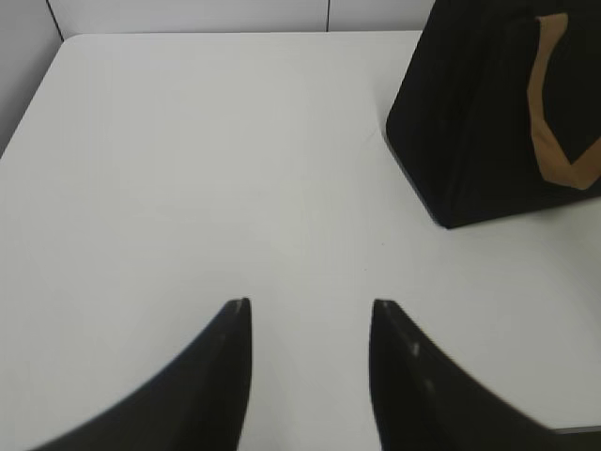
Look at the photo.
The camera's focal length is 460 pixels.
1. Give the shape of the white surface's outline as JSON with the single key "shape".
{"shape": "rectangle"}
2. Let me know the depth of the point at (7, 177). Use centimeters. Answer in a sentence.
The point at (7, 177) lies at roughly 47.4 cm from the camera.
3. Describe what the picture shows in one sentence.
Two dark gripper fingers reach over a mostly empty white surface, with a black bag-like object with a brown strap at the upper right.
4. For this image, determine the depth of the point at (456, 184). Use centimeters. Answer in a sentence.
The range from the camera to the point at (456, 184) is 41.8 cm.
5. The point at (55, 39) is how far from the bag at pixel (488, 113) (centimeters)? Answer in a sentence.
The vector from the bag at pixel (488, 113) to the point at (55, 39) has a length of 58.5 cm.
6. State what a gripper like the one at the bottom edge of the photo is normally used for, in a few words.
Grasping and holding objects
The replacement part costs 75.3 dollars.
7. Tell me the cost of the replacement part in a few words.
75.3 dollars
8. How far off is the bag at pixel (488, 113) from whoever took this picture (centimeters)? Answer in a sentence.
From the viewpoint of this photo, the bag at pixel (488, 113) is 37.5 cm away.
